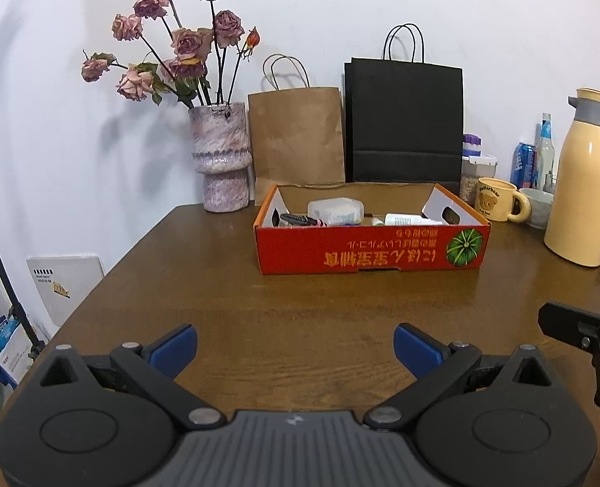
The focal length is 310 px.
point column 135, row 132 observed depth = 71.7 centimetres
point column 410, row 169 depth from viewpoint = 63.9 centimetres
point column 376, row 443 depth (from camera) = 4.9 centimetres
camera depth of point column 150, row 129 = 71.5 centimetres
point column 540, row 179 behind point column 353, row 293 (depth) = 30.5 centimetres
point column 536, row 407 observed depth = 4.9 centimetres
